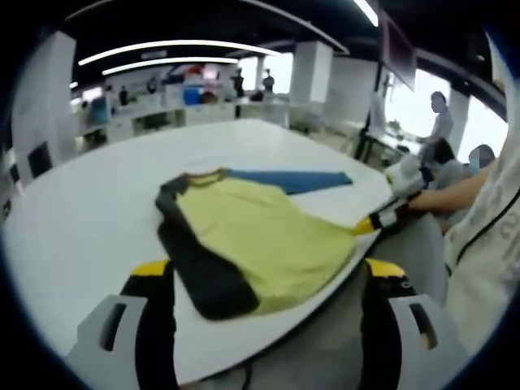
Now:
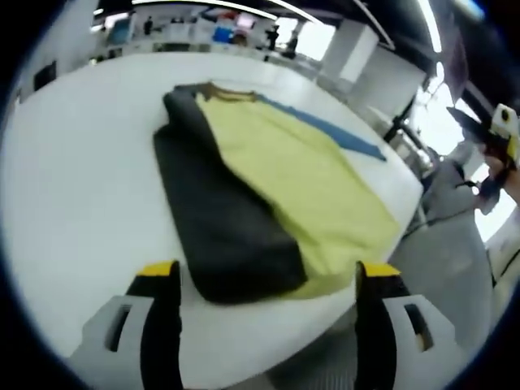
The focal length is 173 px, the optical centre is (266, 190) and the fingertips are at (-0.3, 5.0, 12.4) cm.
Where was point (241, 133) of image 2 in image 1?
[212, 216]
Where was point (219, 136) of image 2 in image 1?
[195, 225]
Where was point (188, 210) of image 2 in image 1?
[188, 275]
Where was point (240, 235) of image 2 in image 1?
[219, 282]
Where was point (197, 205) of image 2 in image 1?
[192, 271]
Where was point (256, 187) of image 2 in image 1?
[223, 256]
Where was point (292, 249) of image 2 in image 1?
[246, 288]
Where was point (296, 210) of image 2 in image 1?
[253, 263]
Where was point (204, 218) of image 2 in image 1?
[197, 277]
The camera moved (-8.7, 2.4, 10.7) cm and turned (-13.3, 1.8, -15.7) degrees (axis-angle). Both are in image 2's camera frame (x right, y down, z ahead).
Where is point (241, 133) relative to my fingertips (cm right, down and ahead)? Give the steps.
Match in image 1: (212, 216)
Lens distortion: too large to triangulate
Depth ≈ 25.4 cm
Right of the camera ≈ -3.8 cm
Down from the camera ≈ -8.7 cm
Offset = (right, down, depth) - fingertips = (-3.8, -8.7, 25.4) - (-0.3, 5.0, 12.4) = (-3.5, -13.7, 13.0) cm
Between the fingers? no
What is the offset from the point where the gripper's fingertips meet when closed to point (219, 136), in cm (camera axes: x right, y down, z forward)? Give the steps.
Match in image 1: (195, 225)
Lens distortion: too large to triangulate
Depth ≈ 22.4 cm
Right of the camera ≈ -6.4 cm
Down from the camera ≈ -7.4 cm
Offset = (right, down, depth) - fingertips = (-6.4, -7.4, 22.4) - (-0.3, 5.0, 12.4) = (-6.1, -12.4, 10.0) cm
Between the fingers? no
